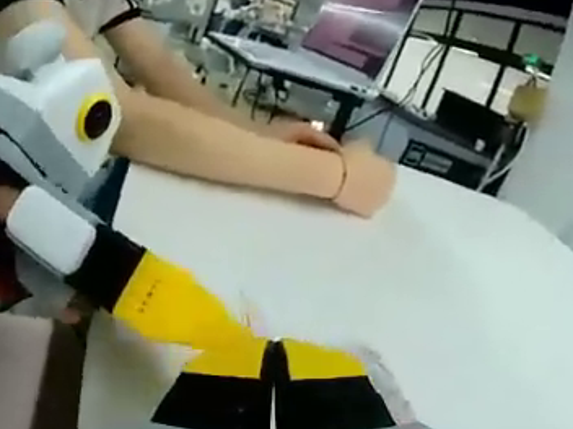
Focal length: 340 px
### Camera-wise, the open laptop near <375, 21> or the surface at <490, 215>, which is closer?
open laptop near <375, 21>

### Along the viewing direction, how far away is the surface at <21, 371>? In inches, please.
9.1

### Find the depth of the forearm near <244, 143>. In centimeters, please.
33.1

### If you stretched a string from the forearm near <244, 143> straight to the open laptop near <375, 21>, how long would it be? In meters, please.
0.456

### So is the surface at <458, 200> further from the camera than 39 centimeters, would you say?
Yes

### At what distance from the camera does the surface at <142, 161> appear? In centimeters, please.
32.2

